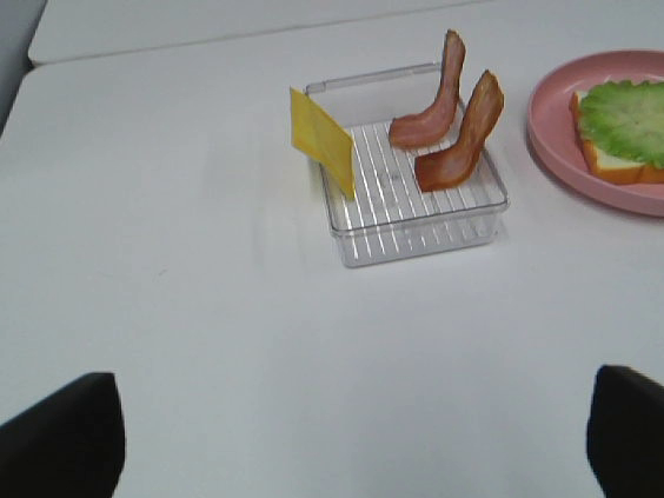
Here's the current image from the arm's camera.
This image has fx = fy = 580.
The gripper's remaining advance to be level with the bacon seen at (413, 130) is 43.7 cm.
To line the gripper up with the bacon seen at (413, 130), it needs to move 6.0 cm to the right.
